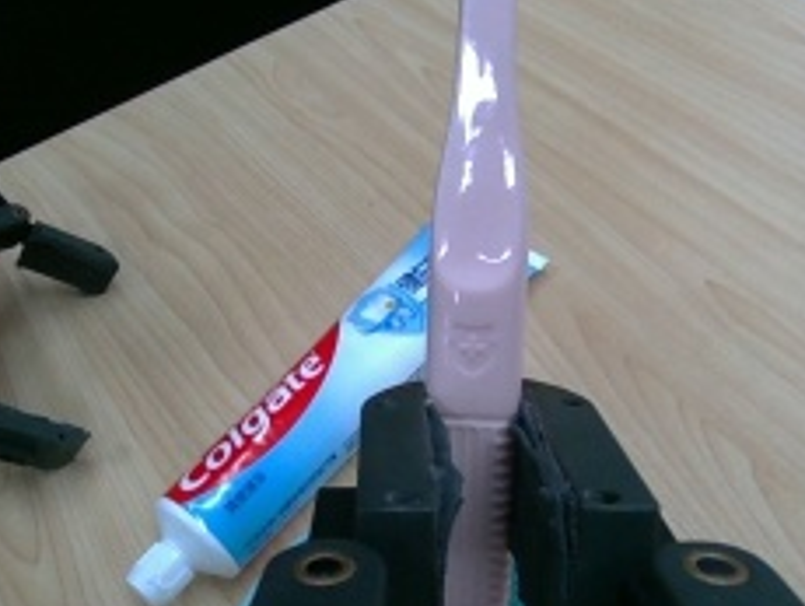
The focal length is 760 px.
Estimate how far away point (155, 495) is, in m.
0.30
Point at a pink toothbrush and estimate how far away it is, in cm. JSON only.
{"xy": [474, 317], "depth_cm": 9.4}
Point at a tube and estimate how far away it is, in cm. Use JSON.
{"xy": [232, 499], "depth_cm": 25.4}
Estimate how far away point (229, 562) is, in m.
0.25
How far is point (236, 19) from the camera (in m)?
0.72
